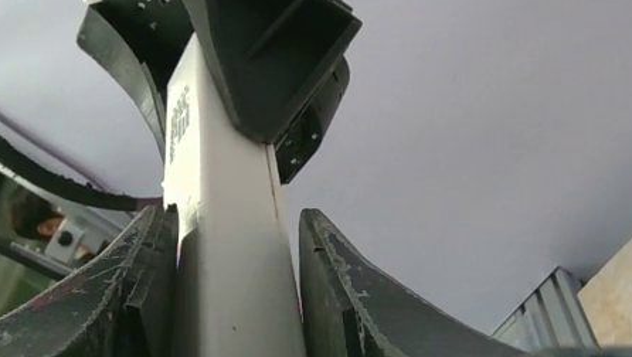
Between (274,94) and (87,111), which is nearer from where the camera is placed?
(274,94)

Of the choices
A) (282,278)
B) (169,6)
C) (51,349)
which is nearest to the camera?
(51,349)

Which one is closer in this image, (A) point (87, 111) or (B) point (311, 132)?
(B) point (311, 132)

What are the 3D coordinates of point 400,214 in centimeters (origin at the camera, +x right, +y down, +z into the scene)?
(10.8, 4.6, 82.2)

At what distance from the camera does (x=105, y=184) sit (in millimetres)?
859

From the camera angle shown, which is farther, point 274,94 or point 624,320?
point 624,320

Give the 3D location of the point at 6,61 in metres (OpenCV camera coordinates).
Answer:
(-0.425, -0.160, 0.794)

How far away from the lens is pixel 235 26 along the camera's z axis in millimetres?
208

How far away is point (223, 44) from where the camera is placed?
0.197 metres

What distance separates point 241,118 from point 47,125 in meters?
0.743

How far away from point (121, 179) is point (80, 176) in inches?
2.51

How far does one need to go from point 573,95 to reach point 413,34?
0.196 metres

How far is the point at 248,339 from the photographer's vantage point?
0.125 meters

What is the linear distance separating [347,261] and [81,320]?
0.152 feet

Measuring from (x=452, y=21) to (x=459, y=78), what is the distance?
0.068m

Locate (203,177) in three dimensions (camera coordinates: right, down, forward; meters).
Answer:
(-0.029, 0.000, 0.156)

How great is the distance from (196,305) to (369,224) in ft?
2.343

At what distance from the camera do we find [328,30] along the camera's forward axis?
8.85 inches

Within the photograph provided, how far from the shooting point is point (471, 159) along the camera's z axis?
2.553ft

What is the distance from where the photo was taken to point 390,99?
758 millimetres

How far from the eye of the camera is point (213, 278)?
13.1 cm

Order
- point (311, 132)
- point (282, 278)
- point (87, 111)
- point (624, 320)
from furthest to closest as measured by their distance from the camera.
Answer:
point (87, 111) > point (624, 320) > point (311, 132) > point (282, 278)

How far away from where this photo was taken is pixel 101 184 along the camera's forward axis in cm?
86.0
